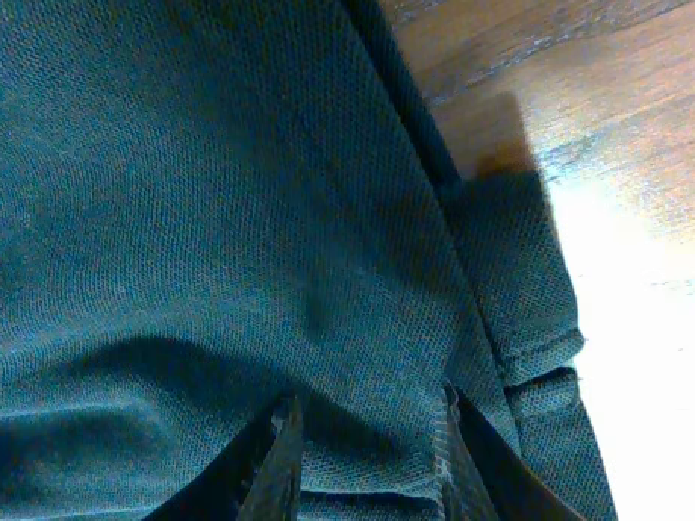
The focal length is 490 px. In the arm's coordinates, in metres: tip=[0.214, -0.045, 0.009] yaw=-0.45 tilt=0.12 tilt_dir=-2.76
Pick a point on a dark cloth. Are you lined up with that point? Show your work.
Dark cloth: at (197, 238)
Spot straight below the gripper: (373, 382)
Gap right in the picture ~ -0.035 m
Gap up in the picture ~ 0.032 m
Picture right, in the arm's axes = (cos(yaw), sin(yaw)) = (cos(-0.45), sin(-0.45)) = (0.900, -0.435)
Picture up, in the arm's axes = (-sin(yaw), cos(yaw)) = (0.435, 0.900)
Move = gap right * picture right + gap up * picture up = -0.035 * (0.900, -0.435) + 0.032 * (0.435, 0.900) = (-0.018, 0.044) m
Target = tip + move = (0.214, -0.045) + (-0.018, 0.044) = (0.196, -0.001) m
Distance to move = sqrt((-0.018)**2 + 0.044**2) = 0.048 m
Lined up (within 0.02 m)? 0.048 >= 0.02, so no
